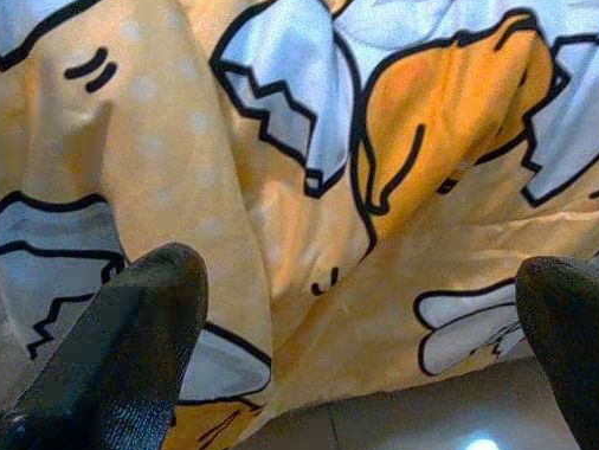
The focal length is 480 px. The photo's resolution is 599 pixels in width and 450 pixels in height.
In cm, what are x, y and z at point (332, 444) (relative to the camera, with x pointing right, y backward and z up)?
(4.9, -72.0, -33.2)

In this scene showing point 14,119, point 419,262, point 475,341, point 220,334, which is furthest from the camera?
point 475,341

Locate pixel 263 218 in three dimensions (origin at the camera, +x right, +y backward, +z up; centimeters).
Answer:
(-2.2, -29.6, 0.4)

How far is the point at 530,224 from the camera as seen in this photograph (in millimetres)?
350

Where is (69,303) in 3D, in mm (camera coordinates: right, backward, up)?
(-151, -323, -52)

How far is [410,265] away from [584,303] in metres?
0.292

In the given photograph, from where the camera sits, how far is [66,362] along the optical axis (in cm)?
6.4

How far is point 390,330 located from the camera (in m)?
0.421

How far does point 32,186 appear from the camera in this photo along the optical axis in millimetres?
270

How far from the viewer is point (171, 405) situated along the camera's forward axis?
86 mm

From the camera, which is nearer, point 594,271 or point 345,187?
point 594,271

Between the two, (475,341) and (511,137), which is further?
(475,341)

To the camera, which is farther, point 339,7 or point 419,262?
point 419,262

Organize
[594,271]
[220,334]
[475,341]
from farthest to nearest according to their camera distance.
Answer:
1. [475,341]
2. [220,334]
3. [594,271]

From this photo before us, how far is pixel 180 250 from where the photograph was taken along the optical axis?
10.0 cm

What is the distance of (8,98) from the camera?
0.245m

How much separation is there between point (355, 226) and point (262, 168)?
0.068 meters

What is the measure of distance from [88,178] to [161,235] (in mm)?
51

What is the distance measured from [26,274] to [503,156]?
12.25 inches

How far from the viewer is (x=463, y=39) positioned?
286 mm

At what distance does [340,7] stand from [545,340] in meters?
0.254

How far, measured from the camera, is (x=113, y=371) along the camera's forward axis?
6.5cm

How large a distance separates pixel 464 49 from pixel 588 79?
0.086m
